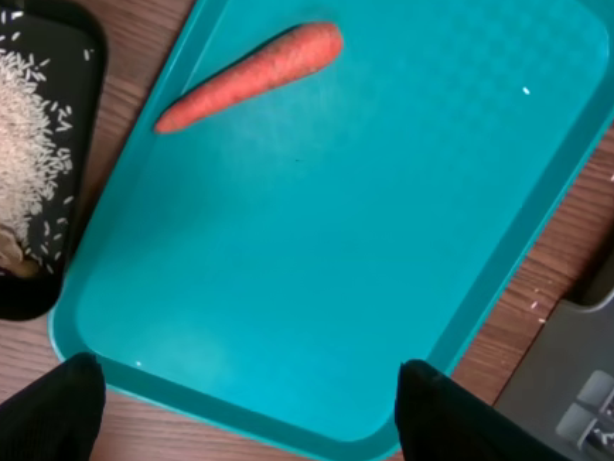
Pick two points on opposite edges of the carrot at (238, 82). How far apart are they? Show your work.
True span ≈ 12.6 cm
Edge pixels: (156, 124), (339, 32)
Apparent span = √((339 − 156)² + (124 − 32)²) = 205 px
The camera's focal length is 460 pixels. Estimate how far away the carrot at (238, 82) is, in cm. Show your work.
Distance = focal length × true span / apparent span = 460 × 12.6 / 205 = 28.3 cm
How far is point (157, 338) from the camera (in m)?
0.33
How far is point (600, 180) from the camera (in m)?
0.37
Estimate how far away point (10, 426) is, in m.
0.06
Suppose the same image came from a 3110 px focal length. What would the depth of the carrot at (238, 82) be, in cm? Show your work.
Distance = focal length × true span / apparent span = 3110 × 12.6 / 205 = 191.2 cm
